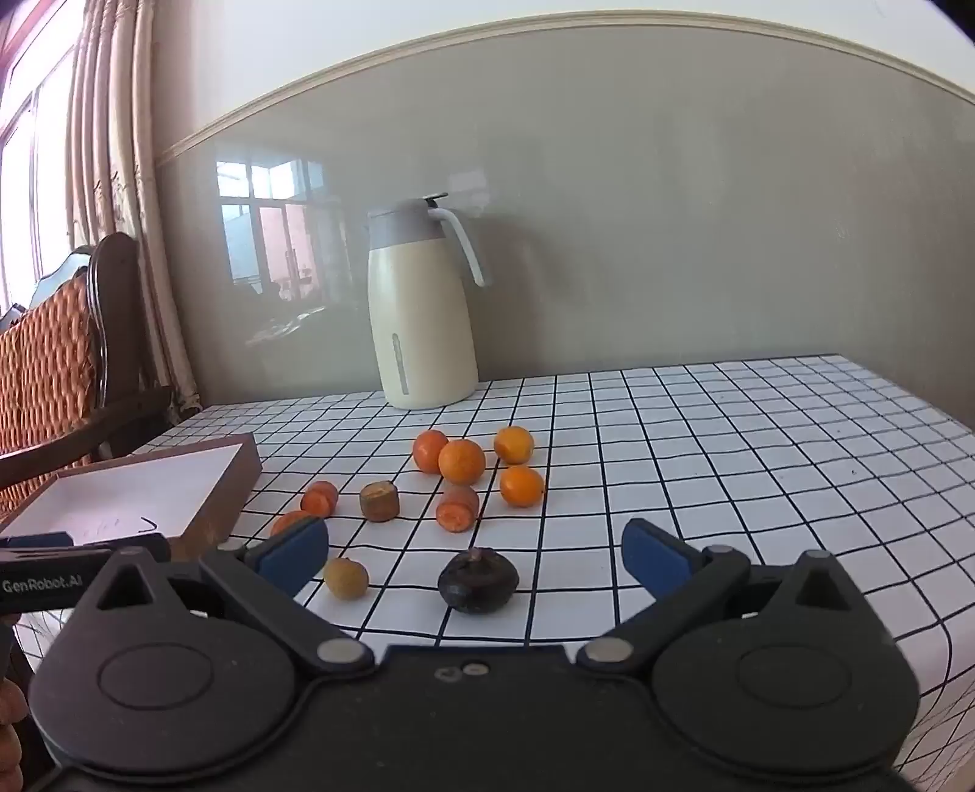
Query: What distance separates the dark round fruit from the camera?
A: 9.4in
B: 15.1in
Result: A
Query: How far is the cream thermos jug from where the picture was taken?
A: 22.0in
B: 2.2in
C: 10.1in
D: 4.7in
Result: A
Query: Check whether the cream thermos jug measures more than 2.1in from side to side.
A: Yes
B: No
Result: A
Query: Let me know the depth of the box.
A: 30.8in
B: 56.2in
C: 16.8in
D: 102.8in
Result: C
Query: Could you tell me how long the cream thermos jug is in the real world?
A: 20.4in
B: 10.8in
Result: B
